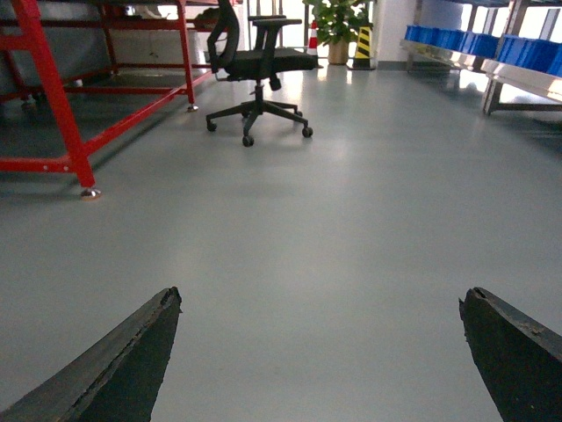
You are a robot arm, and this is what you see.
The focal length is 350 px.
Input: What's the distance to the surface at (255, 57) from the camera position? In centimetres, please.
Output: Its depth is about 183.0 cm.
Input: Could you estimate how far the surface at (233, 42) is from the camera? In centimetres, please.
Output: Roughly 177.8 cm from the viewpoint.
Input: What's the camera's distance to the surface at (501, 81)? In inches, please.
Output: It's 84.0 in away.
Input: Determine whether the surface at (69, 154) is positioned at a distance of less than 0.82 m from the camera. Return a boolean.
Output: False
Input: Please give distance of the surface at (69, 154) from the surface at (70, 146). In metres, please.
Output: Roughly 0.036 m.
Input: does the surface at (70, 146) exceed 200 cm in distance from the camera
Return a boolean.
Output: False
